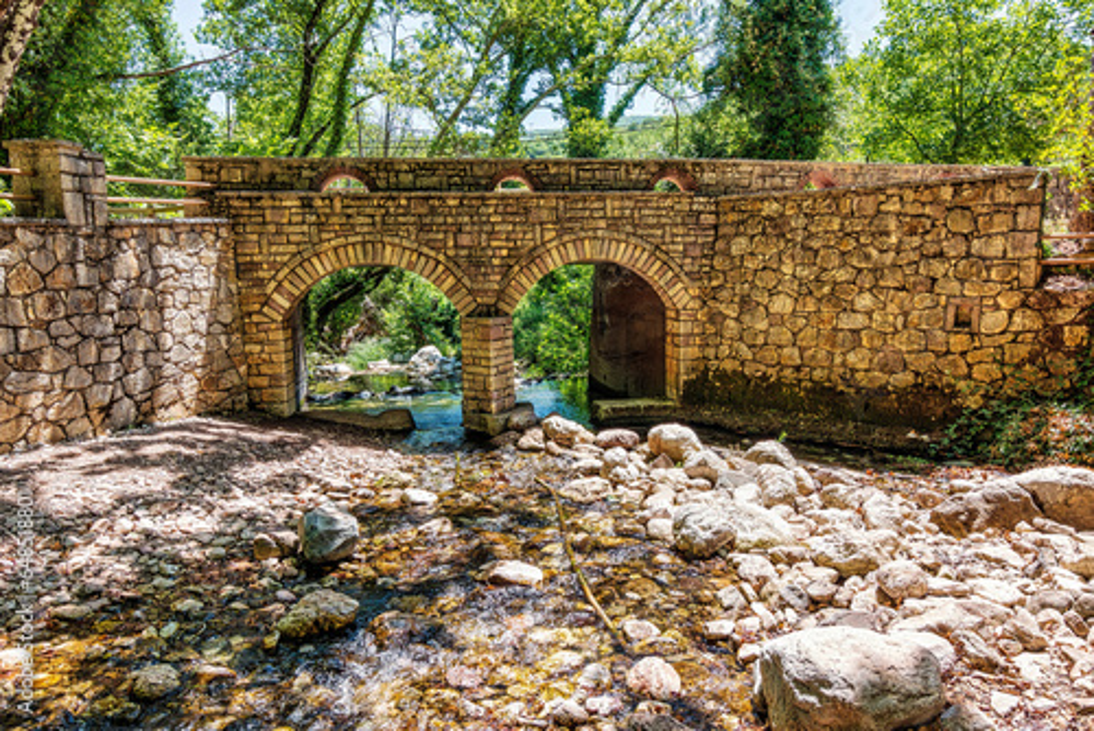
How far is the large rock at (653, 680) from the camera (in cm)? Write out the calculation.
Endpoints: (625, 679), (680, 679)
True span ≈ 29.9 cm
Span in the image = 680 − 625 = 55 px
Focal length ≈ 610 px
Distance = focal length × true span / span in the image = 610 × 29.9 / 55 = 331.6 cm
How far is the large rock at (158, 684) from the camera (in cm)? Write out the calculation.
Endpoints: (131, 682), (180, 682)
True span ≈ 25.4 cm
Span in the image = 180 − 131 = 49 px
Distance = focal length × true span / span in the image = 610 × 25.4 / 49 = 316.2 cm
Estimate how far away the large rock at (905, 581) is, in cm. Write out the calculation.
Endpoints: (876, 580), (927, 580)
True span ≈ 32.5 cm
Span in the image = 927 − 876 = 51 px
Distance = focal length × true span / span in the image = 610 × 32.5 / 51 = 388.7 cm
